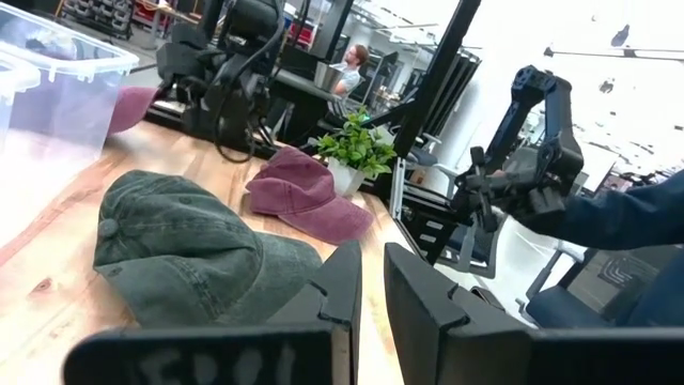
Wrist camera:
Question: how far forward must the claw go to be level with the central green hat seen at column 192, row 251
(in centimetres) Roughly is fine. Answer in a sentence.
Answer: Depth-wise, along the approach, the central green hat seen at column 192, row 251 lies in front of the fingers by 19 centimetres.

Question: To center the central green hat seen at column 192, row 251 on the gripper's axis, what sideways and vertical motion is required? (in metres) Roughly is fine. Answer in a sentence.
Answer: In the gripper's frame, pointing the fingers straight at the central green hat seen at column 192, row 251 calls for a shift of 0.15 metres left and 0.10 metres down.

